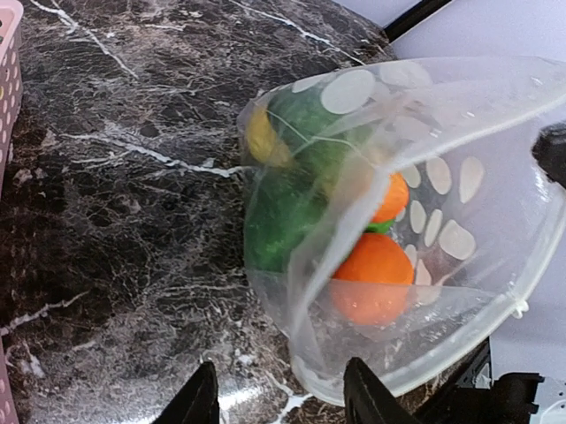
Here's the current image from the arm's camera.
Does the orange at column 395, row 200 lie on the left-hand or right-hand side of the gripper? right
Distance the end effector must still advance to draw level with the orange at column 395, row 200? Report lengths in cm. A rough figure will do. 13 cm
